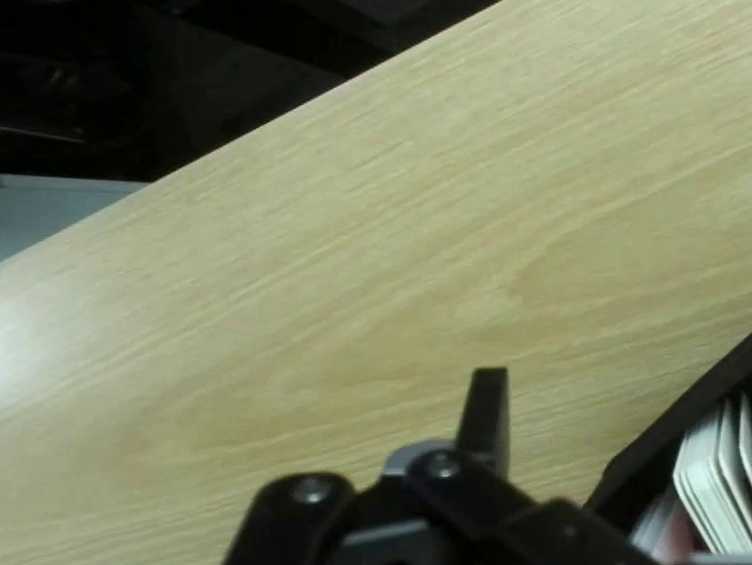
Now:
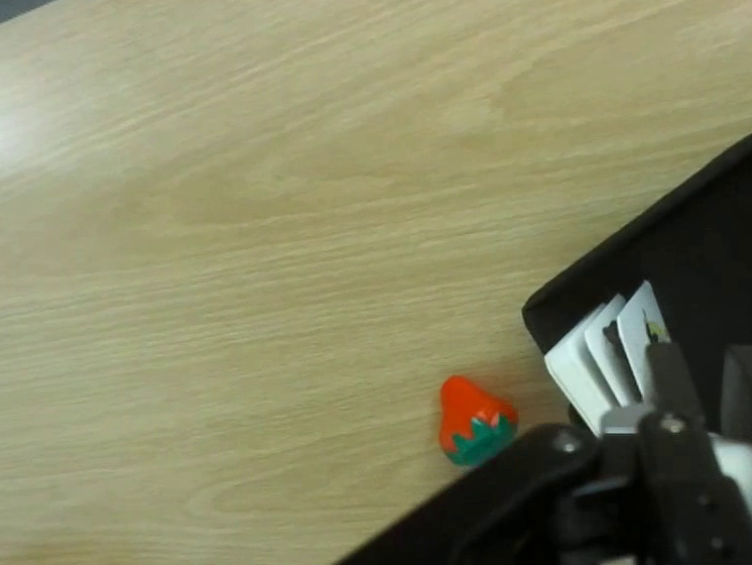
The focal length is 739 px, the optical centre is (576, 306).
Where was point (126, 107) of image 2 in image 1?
[126, 335]
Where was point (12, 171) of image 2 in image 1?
[9, 412]
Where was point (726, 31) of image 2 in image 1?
[746, 195]
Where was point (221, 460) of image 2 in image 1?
out of view
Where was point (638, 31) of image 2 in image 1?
[654, 205]
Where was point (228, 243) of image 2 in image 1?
[239, 466]
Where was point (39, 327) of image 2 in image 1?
out of view
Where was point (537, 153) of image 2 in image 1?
[562, 339]
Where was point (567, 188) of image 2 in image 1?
[598, 371]
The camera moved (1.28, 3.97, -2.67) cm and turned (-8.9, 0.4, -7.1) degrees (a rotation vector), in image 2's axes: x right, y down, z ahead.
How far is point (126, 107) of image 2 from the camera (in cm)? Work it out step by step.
Same point in image 1: (126, 335)
Lens distortion: small
With the camera's turn undone = (126, 335) rotated by (8.9, -0.4, 7.1) degrees = (121, 163)
Shift in y = 163 - 107 = 56 px
Pixels from centre = 163 - 306 = -143 px
Depth = (focal length · move down - pixels from centre · move ahead) / shift = (739 · 3.97 - (-143) · (-2.67)) / 56 = (2933.83 - 381.81) / 56 = 2552.02 / 56 = 45.6 cm
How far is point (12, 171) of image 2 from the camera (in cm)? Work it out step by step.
Same point in image 1: (9, 412)
Lens distortion: small
With the camera's turn undone = (9, 412) rotated by (8.9, -0.4, 7.1) degrees = (1, 226)
Shift in y = 226 - 171 = 55 px
Pixels from centre = 226 - 306 = -80 px
Depth = (focal length · move down - pixels from centre · move ahead) / shift = (739 · 3.97 - (-80) · (-2.67)) / 55 = (2933.83 - 213.6) / 55 = 2720.23 / 55 = 49.5 cm
